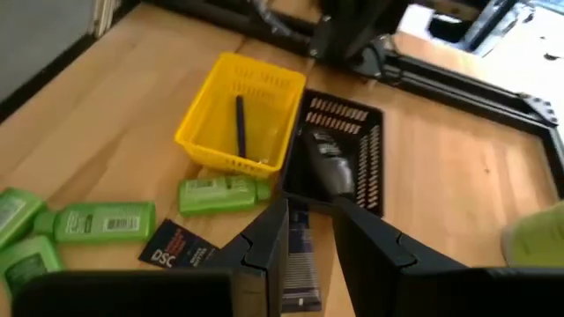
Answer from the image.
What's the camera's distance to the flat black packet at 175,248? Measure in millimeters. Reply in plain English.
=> The camera sees the flat black packet at 175,248 at a depth of 273 mm.
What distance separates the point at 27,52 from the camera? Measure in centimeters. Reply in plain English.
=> The point at 27,52 has a depth from the camera of 38.0 cm.
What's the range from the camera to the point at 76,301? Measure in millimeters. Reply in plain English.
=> The camera is separated from the point at 76,301 by 34 mm.
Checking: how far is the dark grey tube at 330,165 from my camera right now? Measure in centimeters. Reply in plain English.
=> The estimated depth of the dark grey tube at 330,165 from the camera is 32.1 cm.
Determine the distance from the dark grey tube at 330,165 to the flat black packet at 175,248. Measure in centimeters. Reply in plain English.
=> The dark grey tube at 330,165 and the flat black packet at 175,248 sit about 18.1 cm from each other.
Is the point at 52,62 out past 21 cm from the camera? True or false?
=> true
